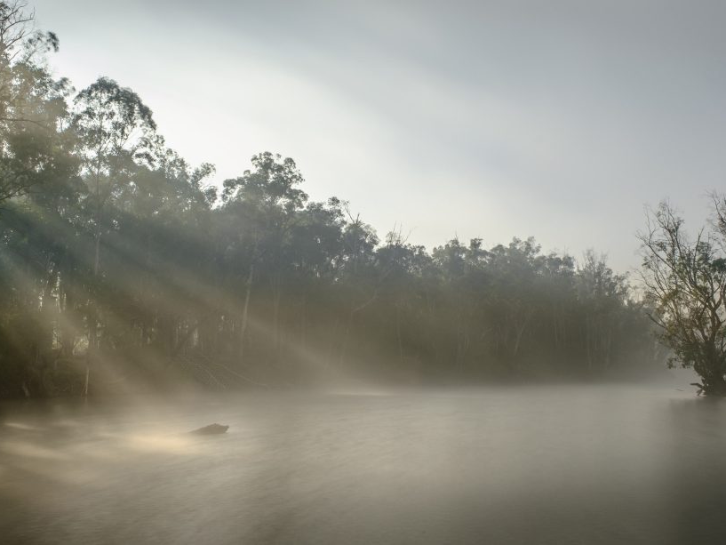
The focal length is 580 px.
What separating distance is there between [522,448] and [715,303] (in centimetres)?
2928

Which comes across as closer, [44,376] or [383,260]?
[44,376]

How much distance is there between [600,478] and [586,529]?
439 cm

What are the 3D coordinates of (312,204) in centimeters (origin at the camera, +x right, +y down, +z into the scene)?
(-504, -681, 5802)

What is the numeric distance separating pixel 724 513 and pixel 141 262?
40.0 metres

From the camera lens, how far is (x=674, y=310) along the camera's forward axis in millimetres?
40698

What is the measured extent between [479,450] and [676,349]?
3048cm

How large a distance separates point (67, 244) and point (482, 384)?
40226 millimetres

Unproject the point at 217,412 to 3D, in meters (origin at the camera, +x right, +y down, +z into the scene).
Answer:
(-6.93, 6.68, 27.75)

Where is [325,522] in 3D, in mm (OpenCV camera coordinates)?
(-606, 4056, 9463)

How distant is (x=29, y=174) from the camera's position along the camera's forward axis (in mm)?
27874

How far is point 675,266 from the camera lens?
133 ft

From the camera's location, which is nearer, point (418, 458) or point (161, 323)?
point (418, 458)

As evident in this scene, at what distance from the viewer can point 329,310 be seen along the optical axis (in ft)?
188

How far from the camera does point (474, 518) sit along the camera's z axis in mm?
9657

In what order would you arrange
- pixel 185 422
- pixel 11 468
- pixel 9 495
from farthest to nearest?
pixel 185 422, pixel 11 468, pixel 9 495

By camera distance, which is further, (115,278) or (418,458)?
(115,278)

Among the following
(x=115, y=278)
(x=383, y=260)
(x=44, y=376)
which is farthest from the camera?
(x=383, y=260)

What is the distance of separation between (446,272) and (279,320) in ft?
93.8

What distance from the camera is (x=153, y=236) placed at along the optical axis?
43.2m

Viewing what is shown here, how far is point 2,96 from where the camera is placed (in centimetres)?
2506

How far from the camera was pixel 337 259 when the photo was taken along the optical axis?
59.0m

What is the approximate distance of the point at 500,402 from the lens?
1388 inches
